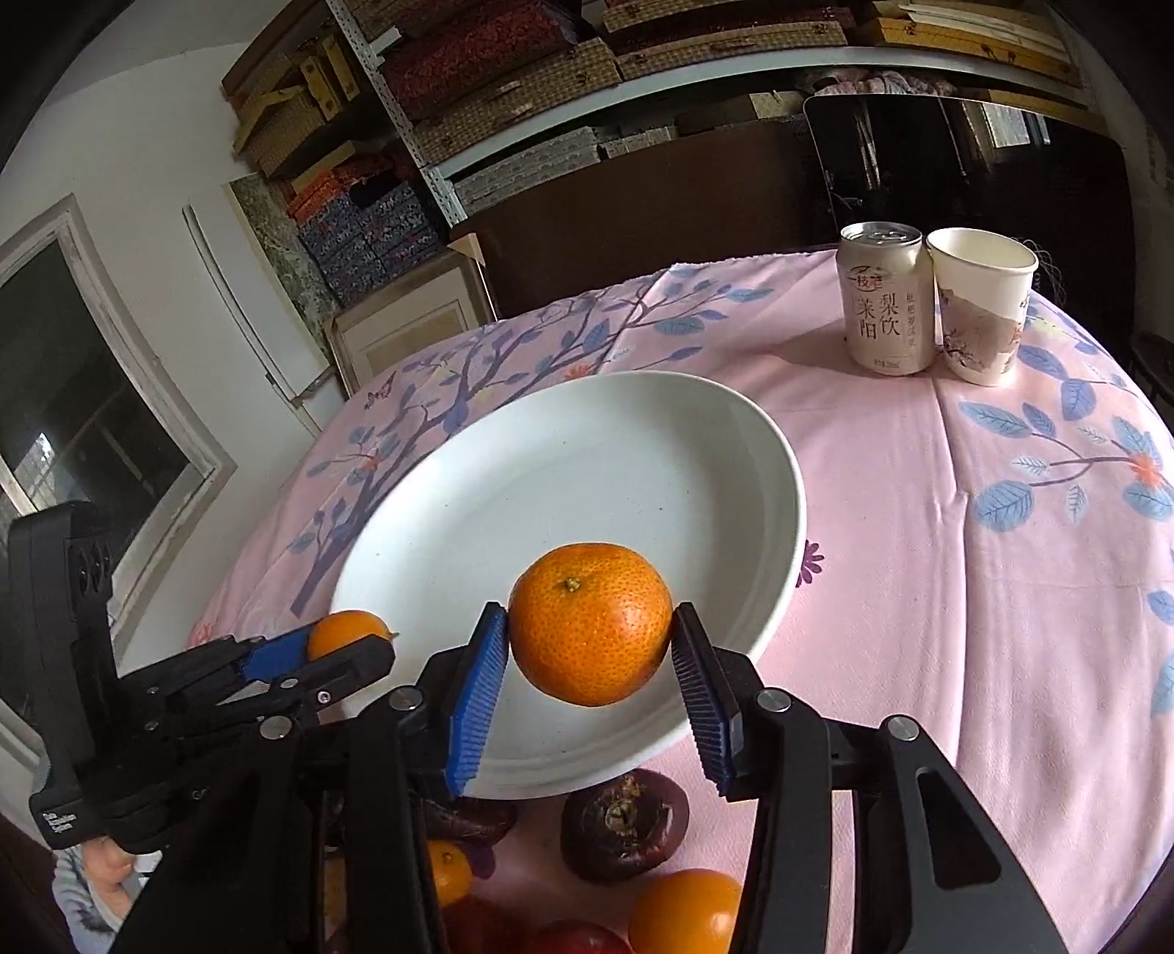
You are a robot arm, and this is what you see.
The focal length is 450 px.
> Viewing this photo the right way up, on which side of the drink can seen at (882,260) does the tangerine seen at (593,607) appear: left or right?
left
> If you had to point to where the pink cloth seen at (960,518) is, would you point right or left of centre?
right
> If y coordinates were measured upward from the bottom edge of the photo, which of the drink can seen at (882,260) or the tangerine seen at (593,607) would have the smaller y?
the tangerine
